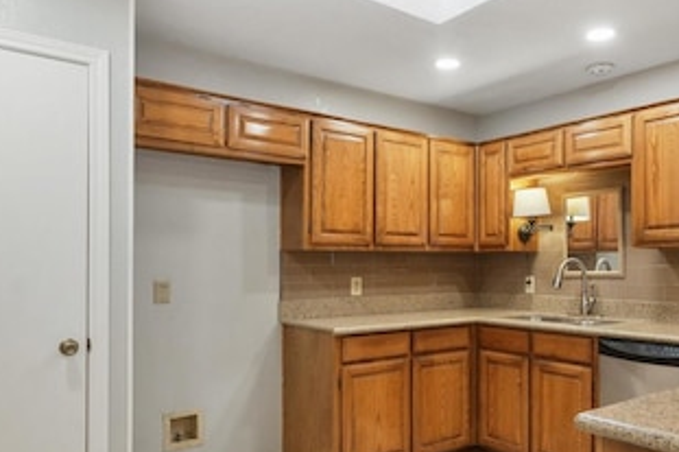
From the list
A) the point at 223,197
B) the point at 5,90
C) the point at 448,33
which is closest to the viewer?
the point at 5,90

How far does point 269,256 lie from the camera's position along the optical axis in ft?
12.2

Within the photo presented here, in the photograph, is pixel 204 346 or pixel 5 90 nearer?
pixel 5 90

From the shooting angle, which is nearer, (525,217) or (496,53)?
(496,53)

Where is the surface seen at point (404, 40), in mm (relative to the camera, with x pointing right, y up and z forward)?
(357, 926, 3127)

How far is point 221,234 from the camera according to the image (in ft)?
11.7

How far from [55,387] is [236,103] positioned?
1.68 m

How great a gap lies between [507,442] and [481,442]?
0.24 meters

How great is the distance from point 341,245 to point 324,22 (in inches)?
49.2

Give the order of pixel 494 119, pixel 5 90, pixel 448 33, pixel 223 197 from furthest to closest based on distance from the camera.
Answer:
pixel 494 119, pixel 223 197, pixel 448 33, pixel 5 90

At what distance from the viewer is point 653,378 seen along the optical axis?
2589mm

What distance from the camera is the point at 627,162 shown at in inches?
130

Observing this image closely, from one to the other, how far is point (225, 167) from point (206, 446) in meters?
1.57

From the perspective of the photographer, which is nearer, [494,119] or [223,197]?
[223,197]

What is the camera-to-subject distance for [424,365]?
3442 mm

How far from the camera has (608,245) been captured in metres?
3.59

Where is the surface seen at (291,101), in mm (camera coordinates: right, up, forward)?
(-242, 706, 3678)

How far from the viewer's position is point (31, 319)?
7.91ft

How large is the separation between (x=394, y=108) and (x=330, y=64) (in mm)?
730

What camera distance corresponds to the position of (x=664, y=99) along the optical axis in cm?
320

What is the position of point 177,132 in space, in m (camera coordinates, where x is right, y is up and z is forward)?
(-0.77, 0.45, 3.25)

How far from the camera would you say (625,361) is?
8.97ft

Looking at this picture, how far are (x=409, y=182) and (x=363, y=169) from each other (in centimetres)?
35
